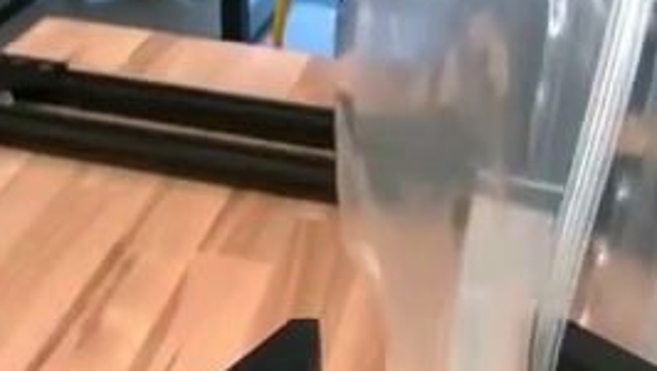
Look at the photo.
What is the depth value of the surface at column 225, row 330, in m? 0.386 m
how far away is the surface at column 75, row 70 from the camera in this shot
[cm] 55.0 cm
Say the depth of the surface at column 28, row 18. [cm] 228.4 cm
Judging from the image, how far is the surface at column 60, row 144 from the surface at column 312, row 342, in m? 0.434 m
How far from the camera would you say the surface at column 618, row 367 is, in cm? 8.3 cm
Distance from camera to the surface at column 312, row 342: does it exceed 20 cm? no
